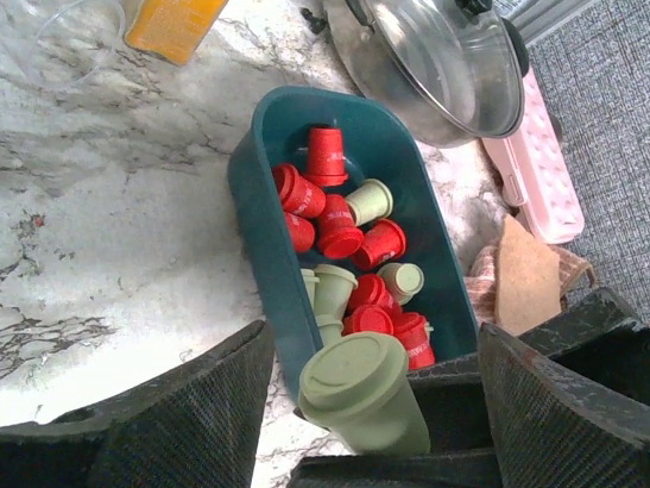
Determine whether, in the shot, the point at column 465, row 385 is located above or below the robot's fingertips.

Below

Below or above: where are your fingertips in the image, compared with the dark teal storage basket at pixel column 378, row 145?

Below

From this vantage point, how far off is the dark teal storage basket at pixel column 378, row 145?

40.2 cm

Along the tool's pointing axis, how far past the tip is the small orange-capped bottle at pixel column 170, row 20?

22.8 cm

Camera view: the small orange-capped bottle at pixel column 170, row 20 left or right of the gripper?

Left

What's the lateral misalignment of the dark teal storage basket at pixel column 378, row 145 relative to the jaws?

Right by 0.5 cm

